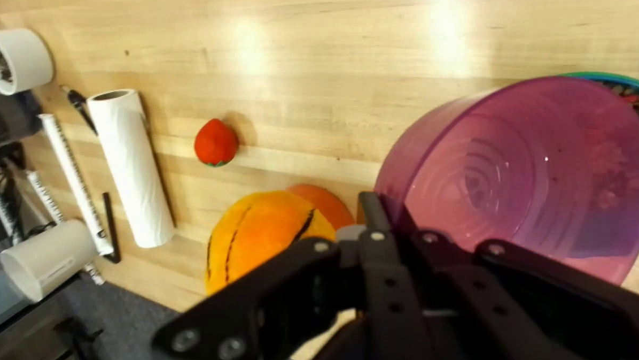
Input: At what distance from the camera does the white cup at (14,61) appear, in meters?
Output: Roughly 0.494 meters
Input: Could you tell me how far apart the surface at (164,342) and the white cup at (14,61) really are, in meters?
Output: Roughly 0.578 meters
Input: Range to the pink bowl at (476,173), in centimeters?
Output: Roughly 20.8 centimeters
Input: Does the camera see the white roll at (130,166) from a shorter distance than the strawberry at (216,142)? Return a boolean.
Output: False
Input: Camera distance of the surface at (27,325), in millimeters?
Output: Roughly 3599 millimeters
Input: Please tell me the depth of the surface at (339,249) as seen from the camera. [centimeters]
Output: Roughly 12.1 centimeters
